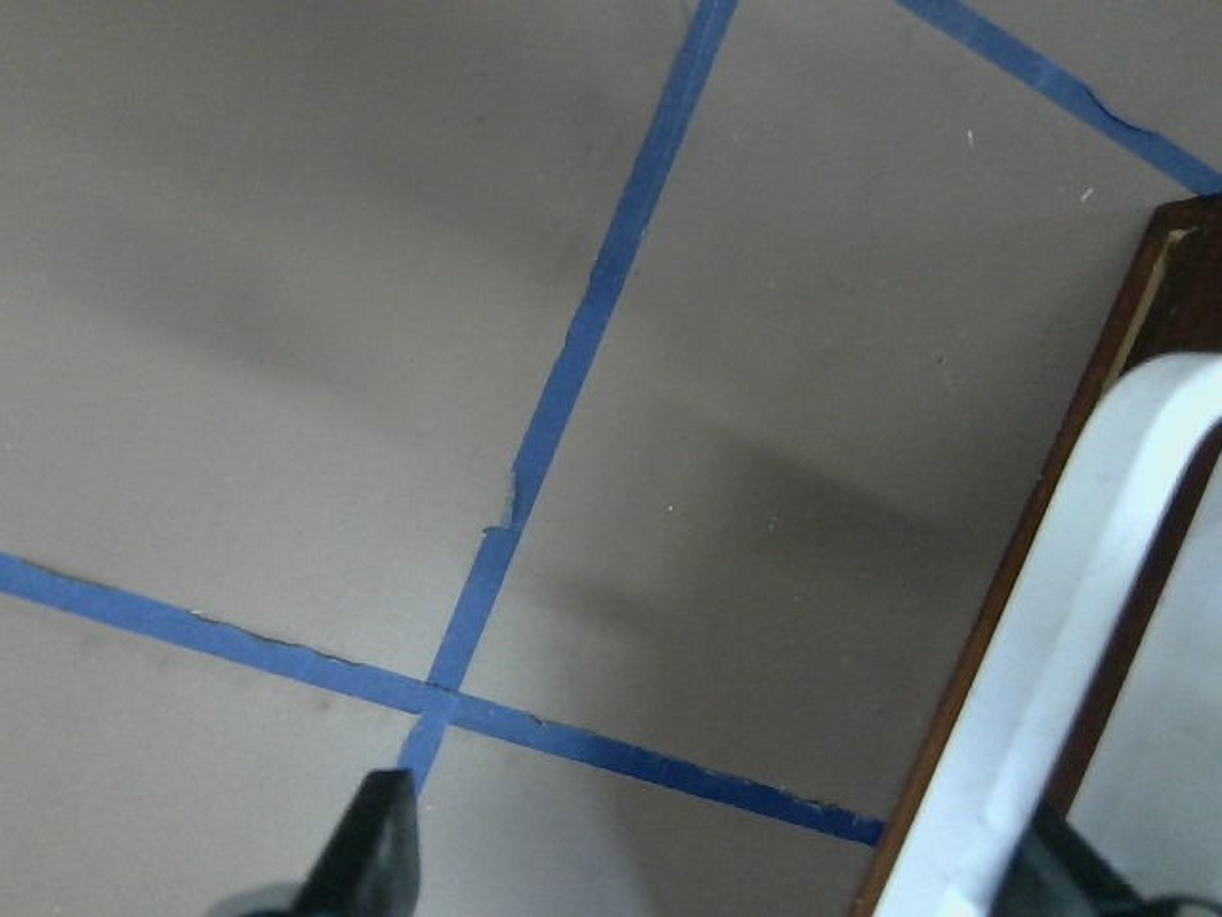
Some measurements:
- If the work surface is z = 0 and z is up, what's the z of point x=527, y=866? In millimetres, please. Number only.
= 0
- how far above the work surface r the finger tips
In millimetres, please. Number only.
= 108
